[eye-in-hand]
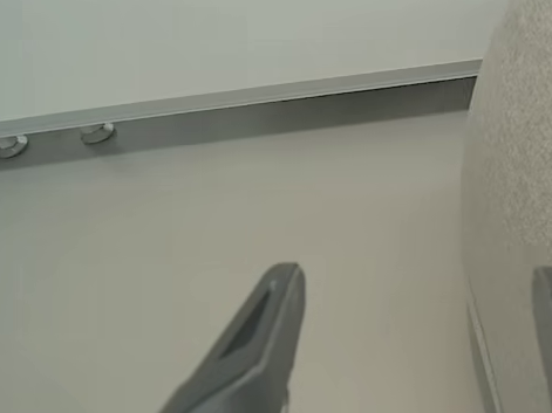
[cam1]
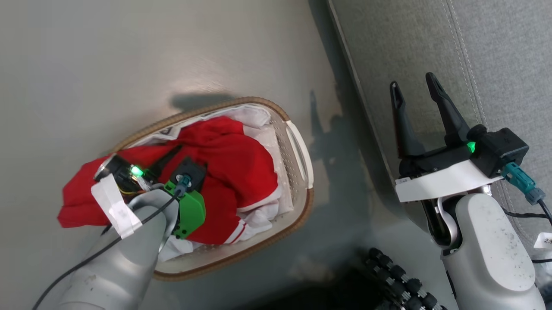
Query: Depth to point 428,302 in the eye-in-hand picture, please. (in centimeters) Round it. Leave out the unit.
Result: 48
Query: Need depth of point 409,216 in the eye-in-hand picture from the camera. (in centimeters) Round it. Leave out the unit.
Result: 55
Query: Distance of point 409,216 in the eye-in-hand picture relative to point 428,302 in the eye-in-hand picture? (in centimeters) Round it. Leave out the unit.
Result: 10
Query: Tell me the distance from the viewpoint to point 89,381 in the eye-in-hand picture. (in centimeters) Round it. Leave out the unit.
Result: 52
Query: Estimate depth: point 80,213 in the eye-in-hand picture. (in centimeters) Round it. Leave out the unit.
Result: 67
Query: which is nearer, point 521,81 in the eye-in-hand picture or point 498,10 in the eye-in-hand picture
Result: point 521,81 in the eye-in-hand picture
